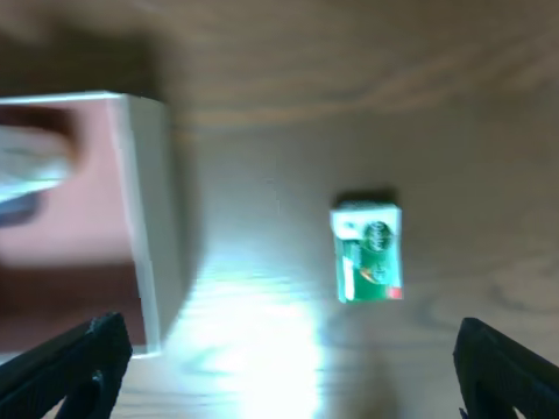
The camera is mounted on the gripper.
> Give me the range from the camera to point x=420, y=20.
That's 31.5 centimeters.
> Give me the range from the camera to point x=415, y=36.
That's 31.8 centimeters.
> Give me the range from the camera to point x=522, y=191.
That's 34.4 centimeters.
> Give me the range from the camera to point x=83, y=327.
That's 8.7 centimeters.
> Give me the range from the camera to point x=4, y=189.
That's 25.6 centimeters.
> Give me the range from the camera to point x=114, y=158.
That's 34.3 centimeters.
